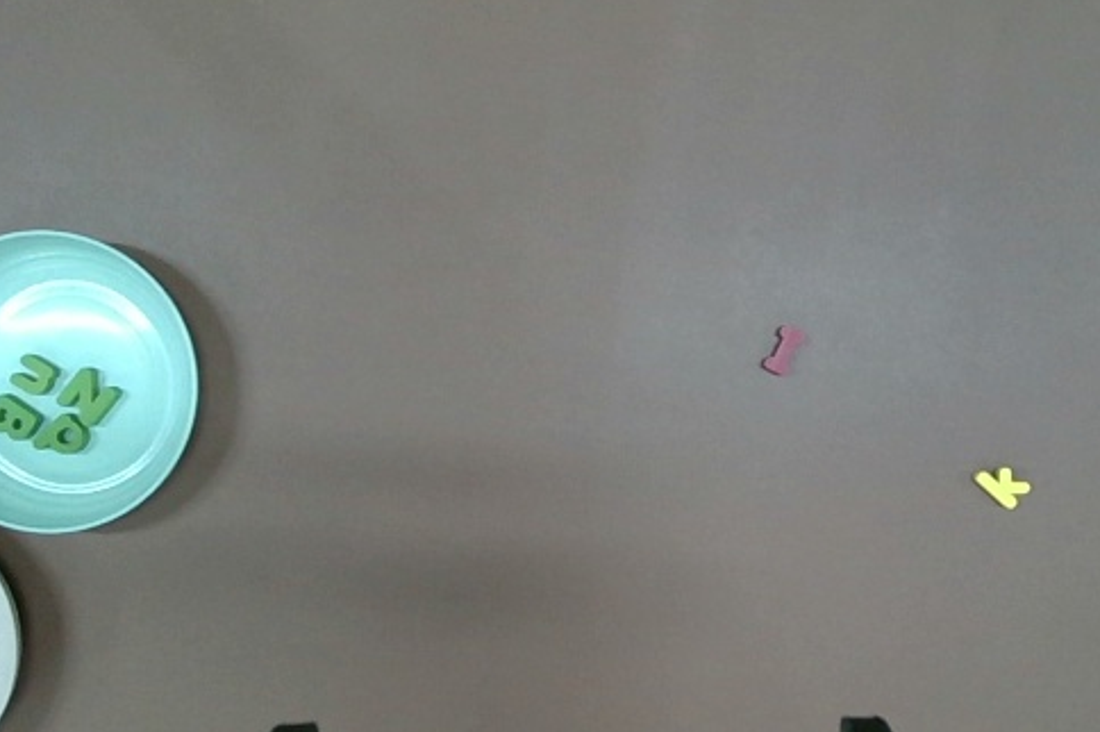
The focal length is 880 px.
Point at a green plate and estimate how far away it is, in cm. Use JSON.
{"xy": [53, 360], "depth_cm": 59.1}
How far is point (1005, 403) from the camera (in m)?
0.602
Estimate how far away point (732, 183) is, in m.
0.595
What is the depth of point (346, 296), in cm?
59.7
